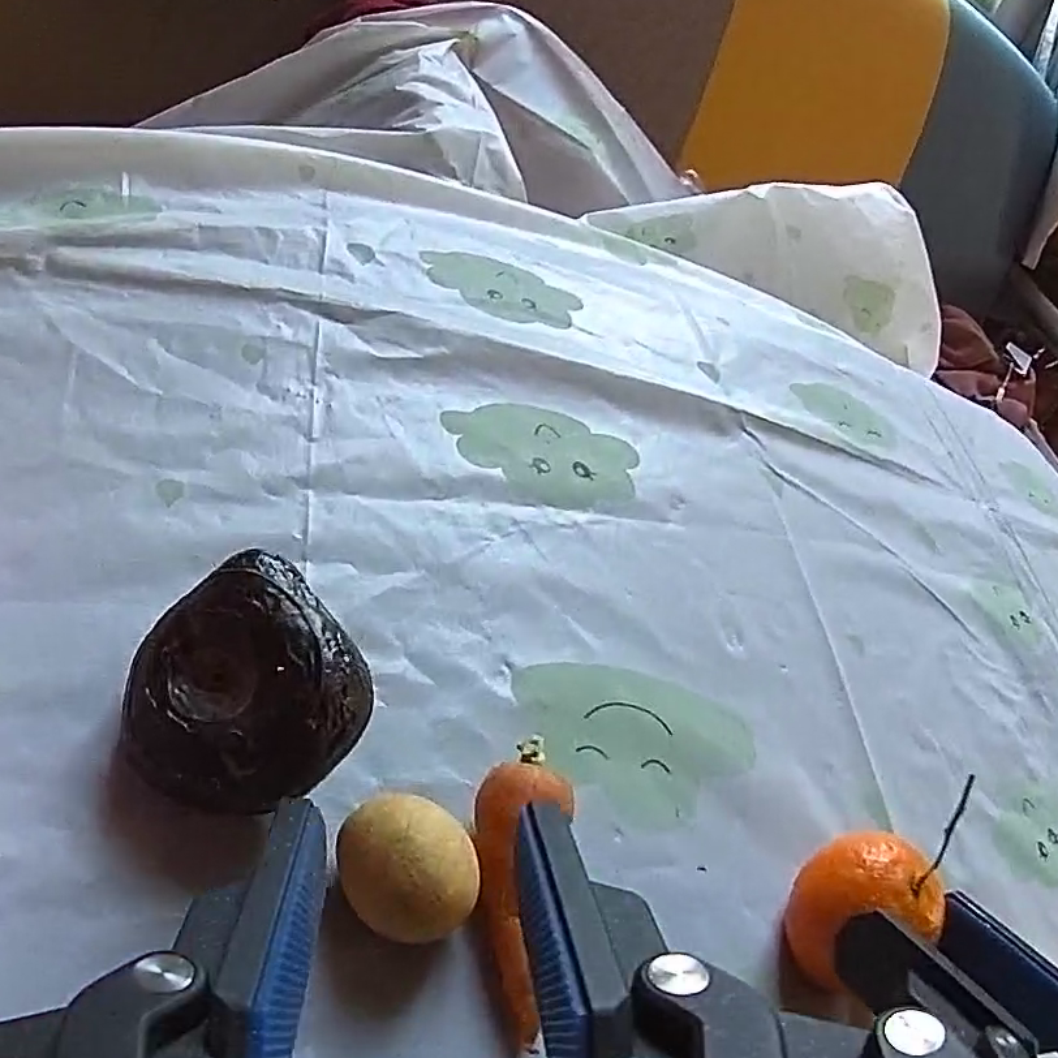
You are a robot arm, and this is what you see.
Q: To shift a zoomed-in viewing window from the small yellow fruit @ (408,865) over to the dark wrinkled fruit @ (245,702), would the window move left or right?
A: left
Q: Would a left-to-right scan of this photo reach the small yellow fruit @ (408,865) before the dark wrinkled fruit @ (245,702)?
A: no
